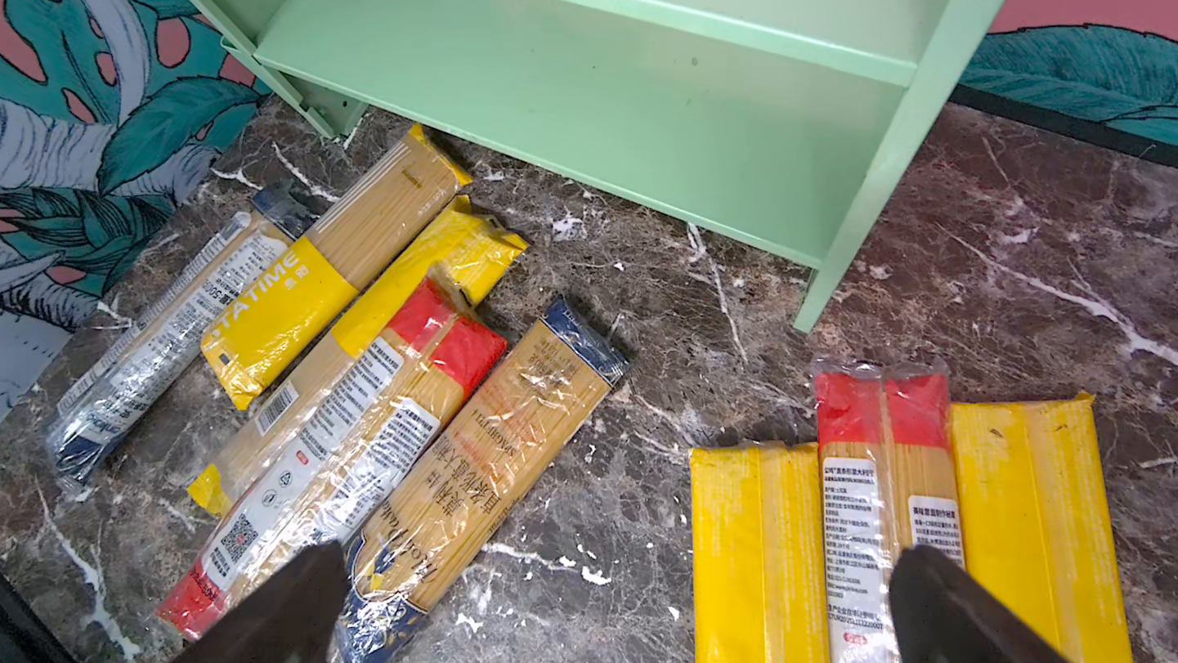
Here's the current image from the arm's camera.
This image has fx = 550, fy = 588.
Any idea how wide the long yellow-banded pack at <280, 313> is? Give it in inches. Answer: around 2.8 inches
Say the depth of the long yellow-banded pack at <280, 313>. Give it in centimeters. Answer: around 47.6 centimeters
